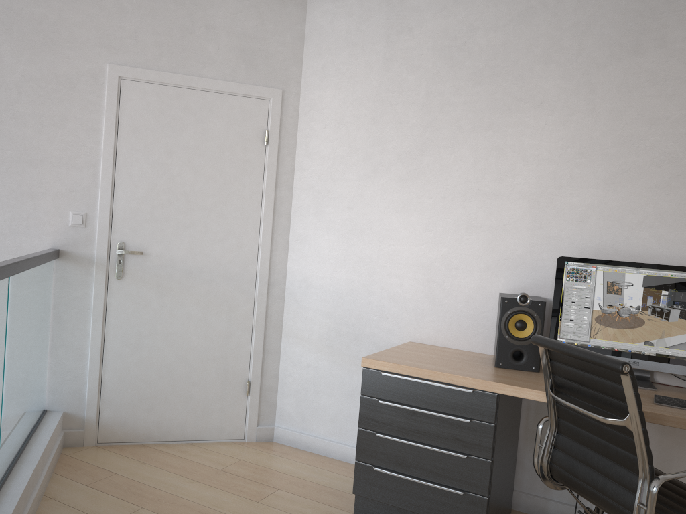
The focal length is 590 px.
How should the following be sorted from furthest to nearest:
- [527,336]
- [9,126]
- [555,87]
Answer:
1. [9,126]
2. [555,87]
3. [527,336]

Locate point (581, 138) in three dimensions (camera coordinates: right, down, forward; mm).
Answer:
(1140, -565, 2837)

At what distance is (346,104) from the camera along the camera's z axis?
11.3 feet

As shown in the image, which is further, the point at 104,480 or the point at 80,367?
the point at 80,367

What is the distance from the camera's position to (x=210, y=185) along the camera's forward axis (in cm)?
345

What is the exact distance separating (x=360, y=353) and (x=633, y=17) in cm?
217

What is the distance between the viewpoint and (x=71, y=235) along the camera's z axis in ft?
10.7

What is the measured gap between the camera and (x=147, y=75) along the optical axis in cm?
331

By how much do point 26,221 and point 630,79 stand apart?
3119mm

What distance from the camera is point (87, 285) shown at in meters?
3.29

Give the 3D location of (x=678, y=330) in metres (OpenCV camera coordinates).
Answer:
(1.42, 0.31, 2.52)

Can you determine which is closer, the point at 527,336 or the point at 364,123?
the point at 527,336

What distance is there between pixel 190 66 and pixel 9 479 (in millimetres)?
2267

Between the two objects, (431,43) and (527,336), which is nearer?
(527,336)

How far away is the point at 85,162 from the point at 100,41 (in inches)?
26.3

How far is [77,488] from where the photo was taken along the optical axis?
111 inches

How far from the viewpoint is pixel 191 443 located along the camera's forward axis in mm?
3509

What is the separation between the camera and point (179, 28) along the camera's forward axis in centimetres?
335

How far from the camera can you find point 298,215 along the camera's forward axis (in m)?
3.58

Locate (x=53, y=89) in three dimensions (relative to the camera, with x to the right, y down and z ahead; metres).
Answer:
(-1.55, -0.90, 3.18)

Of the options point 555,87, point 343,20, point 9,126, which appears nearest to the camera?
point 555,87

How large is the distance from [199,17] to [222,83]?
1.27ft

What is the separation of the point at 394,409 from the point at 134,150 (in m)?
2.01
